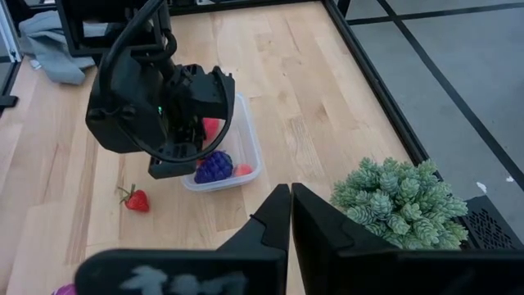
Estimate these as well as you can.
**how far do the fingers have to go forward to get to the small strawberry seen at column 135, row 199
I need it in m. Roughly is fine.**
About 0.24 meters

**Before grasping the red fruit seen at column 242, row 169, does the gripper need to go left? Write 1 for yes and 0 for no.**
1

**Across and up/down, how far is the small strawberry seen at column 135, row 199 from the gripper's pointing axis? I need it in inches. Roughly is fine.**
8 inches to the left / 6 inches down

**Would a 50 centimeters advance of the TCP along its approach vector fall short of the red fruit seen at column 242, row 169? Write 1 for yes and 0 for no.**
0

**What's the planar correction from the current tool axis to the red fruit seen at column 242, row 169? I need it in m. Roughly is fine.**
0.04 meters to the left / 0.12 meters down

